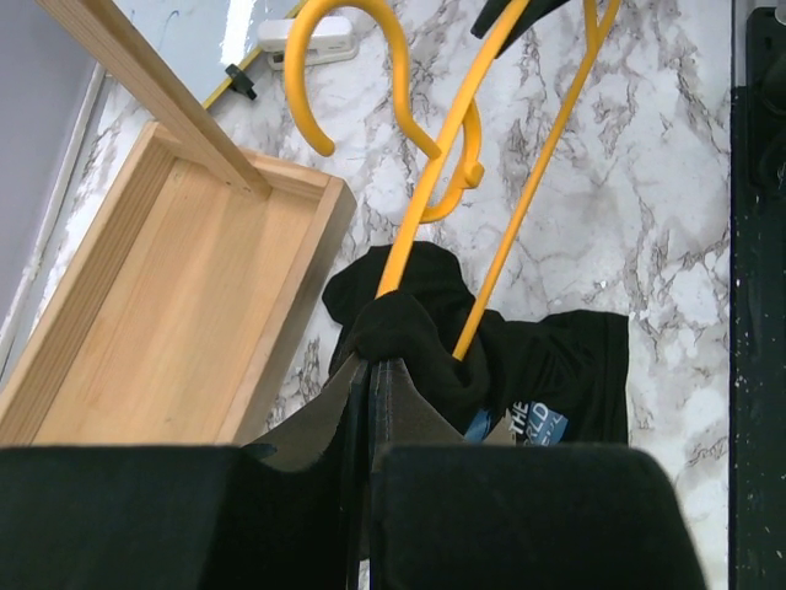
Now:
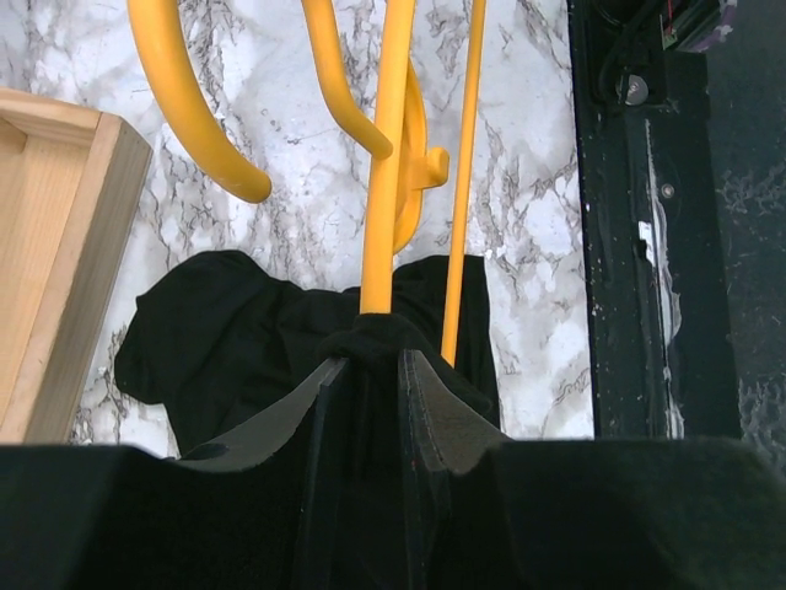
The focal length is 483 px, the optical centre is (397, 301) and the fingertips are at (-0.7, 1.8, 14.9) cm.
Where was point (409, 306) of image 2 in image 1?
[558, 349]
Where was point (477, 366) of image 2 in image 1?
[610, 416]
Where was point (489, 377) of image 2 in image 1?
[620, 428]
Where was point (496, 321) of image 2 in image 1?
[634, 377]
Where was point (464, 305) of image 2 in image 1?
[605, 357]
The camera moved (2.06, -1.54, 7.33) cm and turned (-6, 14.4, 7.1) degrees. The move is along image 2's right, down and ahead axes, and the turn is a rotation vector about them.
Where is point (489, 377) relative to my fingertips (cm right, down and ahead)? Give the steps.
Same point in image 1: (620, 428)
Lens distortion: small
With the camera's turn undone = (620, 428) rotated by (6, -14.4, -7.1) degrees = (492, 349)
Disparity in y = 349 - 377 = -28 px
Pixels from centre = 349 - 301 = 48 px
Depth = (focal length · move down - pixels from centre · move ahead) / disparity = (483 · (-1.54) - 48 · 7.33) / (-28) = (-743.82 - 351.84) / (-28) = -1095.66 / (-28) = 39.1 cm
Right of the camera = (x - centre x) · depth / focal length = (489 - 397) · 39.1 / 483 = 7.4 cm
Down from the camera = (y - centre y) · depth / focal length = (377 - 301) · 39.1 / 483 = 6.2 cm
Offset = (right, down, depth) - fingertips = (7.4, 6.2, 39.1) - (-0.7, 1.8, 14.9) = (8.1, 4.4, 24.2) cm
Is that point where the fingertips would close? no
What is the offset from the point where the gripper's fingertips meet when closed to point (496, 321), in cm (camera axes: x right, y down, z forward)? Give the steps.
Same point in image 1: (634, 377)
Lens distortion: small
With the camera's turn undone = (634, 377) rotated by (6, -14.4, -7.1) degrees = (500, 302)
Disparity in y = 302 - 321 = -19 px
Pixels from centre = 302 - 301 = 1 px
Depth = (focal length · move down - pixels from centre · move ahead) / disparity = (483 · (-1.54) - 1 · 7.33) / (-19) = (-743.82 - 7.33) / (-19) = -751.15 / (-19) = 39.5 cm
Right of the camera = (x - centre x) · depth / focal length = (496 - 397) · 39.5 / 483 = 8.1 cm
Down from the camera = (y - centre y) · depth / focal length = (321 - 301) · 39.5 / 483 = 1.6 cm
Offset = (right, down, depth) - fingertips = (8.1, 1.6, 39.5) - (-0.7, 1.8, 14.9) = (8.8, -0.2, 24.6) cm
Is that point where the fingertips would close? no
